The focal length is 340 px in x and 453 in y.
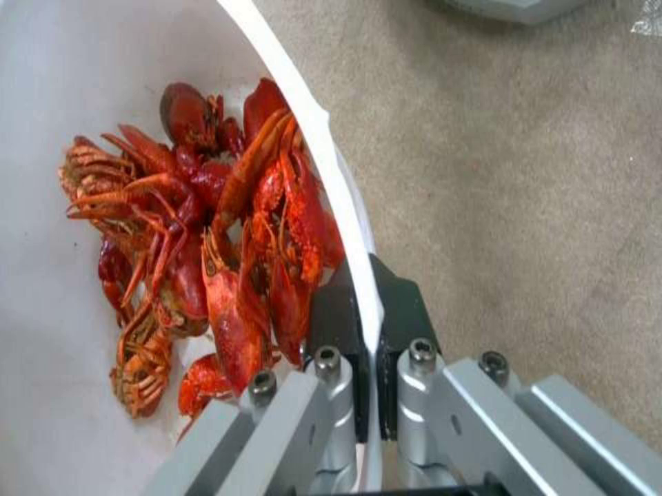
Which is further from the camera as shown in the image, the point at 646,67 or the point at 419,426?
the point at 646,67

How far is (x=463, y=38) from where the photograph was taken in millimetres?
666

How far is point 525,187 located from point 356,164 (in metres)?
0.350

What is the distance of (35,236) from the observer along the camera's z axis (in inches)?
7.55

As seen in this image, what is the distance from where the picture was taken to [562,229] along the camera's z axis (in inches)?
24.33

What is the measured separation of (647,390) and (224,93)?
801 mm

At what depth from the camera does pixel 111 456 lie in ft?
0.647

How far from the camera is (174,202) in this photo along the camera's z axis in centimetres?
18.3

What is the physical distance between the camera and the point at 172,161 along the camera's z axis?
186 millimetres

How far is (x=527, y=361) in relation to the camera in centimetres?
68.3

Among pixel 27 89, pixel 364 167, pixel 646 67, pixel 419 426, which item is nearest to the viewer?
pixel 419 426

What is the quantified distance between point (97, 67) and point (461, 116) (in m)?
0.656

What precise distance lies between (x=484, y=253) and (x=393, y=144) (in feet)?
0.863

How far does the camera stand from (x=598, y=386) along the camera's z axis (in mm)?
636

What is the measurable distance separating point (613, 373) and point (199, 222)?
30.13 inches

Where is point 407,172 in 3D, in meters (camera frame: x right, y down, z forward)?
(0.170, -0.126, 0.751)

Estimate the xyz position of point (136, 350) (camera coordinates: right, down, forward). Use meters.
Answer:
(-0.121, 0.048, 0.206)

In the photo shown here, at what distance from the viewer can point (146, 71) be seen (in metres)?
0.181

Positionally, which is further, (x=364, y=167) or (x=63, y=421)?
(x=364, y=167)

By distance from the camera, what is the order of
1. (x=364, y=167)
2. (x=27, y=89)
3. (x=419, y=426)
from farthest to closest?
(x=364, y=167), (x=27, y=89), (x=419, y=426)

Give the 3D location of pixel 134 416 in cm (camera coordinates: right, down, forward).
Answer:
(-12.3, 7.9, 20.8)

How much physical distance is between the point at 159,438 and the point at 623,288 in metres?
0.736

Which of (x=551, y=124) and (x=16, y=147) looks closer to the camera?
(x=16, y=147)
